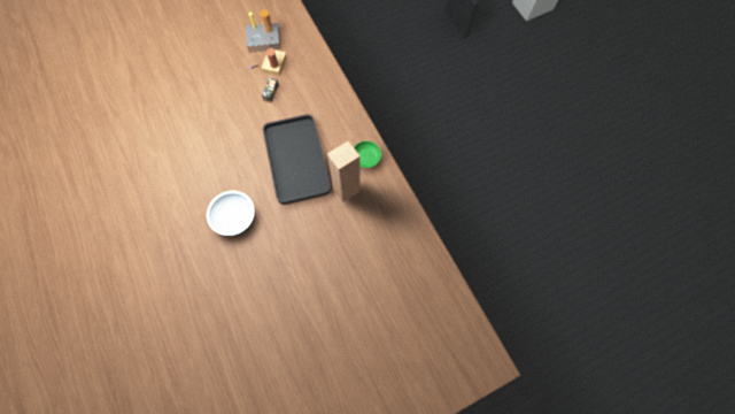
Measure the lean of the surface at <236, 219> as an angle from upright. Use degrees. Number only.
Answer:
89
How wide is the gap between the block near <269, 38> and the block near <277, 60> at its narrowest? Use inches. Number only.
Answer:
0.5
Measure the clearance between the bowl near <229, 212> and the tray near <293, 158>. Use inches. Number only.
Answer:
2.5
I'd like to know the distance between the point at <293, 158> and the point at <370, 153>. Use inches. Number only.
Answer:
8.4
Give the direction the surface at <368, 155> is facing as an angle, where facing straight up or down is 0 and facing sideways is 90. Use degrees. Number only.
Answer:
2
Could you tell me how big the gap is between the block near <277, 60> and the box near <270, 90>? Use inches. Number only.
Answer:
1.2
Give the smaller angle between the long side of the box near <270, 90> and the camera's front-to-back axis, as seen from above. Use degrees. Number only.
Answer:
15
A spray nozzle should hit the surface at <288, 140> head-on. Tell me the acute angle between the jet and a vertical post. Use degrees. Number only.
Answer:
0
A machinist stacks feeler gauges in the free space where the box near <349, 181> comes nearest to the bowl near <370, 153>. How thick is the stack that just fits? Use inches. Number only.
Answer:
1.4
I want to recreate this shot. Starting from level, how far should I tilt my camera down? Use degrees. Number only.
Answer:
71
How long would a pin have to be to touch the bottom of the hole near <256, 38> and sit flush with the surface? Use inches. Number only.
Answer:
0.3
